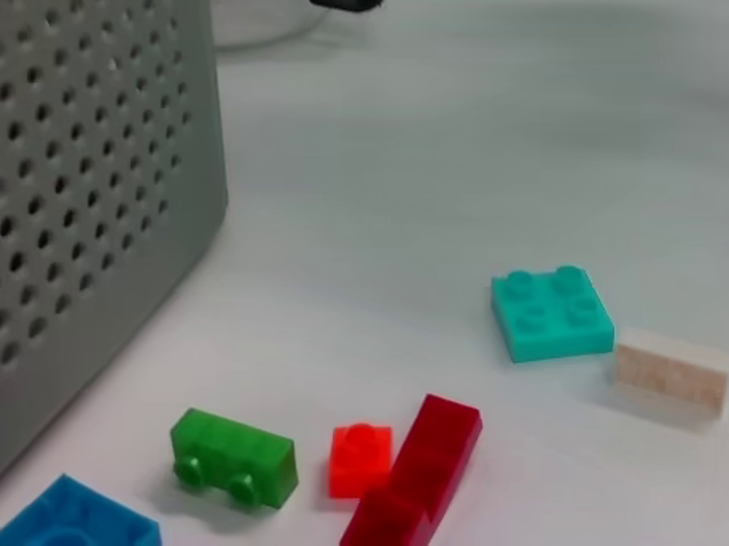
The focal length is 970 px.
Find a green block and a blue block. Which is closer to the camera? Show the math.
Green block: at (241, 459), depth: about 24.3 cm
Blue block: at (551, 315), depth: about 29.9 cm
Comparison: 24.3 < 29.9
Answer: green block
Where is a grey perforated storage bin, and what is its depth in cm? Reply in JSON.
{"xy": [81, 171], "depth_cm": 26.0}
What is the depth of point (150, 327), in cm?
31.1
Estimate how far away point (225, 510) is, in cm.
24.8
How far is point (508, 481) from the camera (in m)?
0.254
